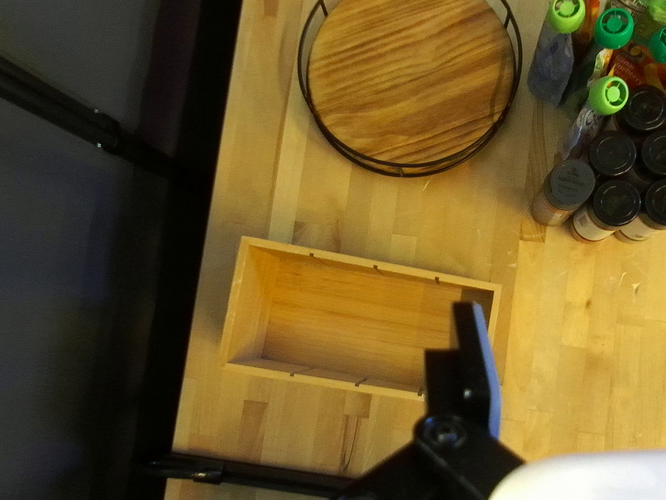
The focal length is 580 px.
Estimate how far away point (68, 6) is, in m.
0.647
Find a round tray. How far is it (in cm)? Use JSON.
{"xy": [409, 55], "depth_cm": 64.2}
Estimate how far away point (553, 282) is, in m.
0.634
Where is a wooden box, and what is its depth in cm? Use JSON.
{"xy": [338, 316], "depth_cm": 63.9}
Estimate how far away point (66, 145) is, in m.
0.655
